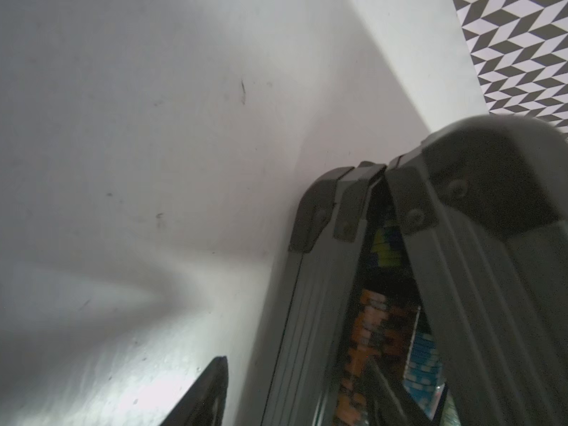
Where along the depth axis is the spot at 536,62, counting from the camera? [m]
Approximately 0.361 m.

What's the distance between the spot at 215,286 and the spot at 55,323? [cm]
Approximately 5.9 cm.

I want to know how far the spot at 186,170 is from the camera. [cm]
Approximately 10.2 cm.

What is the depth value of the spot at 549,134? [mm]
Approximately 80 mm.

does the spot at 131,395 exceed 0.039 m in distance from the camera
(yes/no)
Yes.

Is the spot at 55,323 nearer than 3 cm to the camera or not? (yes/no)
No.

